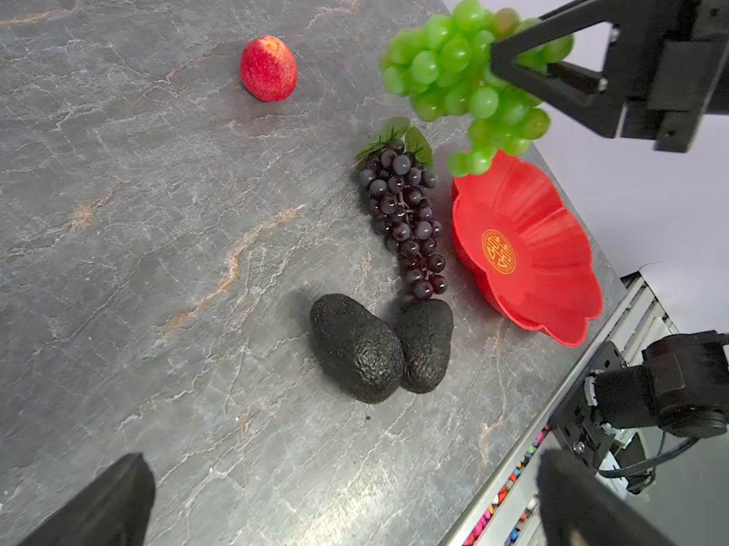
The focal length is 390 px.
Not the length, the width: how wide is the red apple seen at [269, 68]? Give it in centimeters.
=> It's about 5.5 centimetres across.
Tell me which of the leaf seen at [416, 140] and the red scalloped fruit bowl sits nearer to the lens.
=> Pretty sure it's the leaf.
